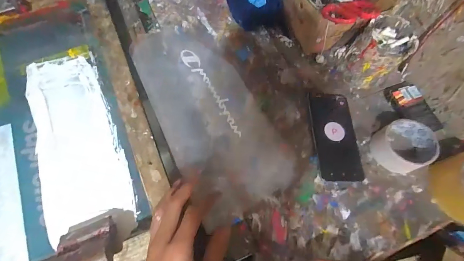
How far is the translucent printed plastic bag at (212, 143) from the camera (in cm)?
47.6
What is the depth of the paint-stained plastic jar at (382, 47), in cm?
49.6
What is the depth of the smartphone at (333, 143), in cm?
47.7
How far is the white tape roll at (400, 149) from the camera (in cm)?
45.1
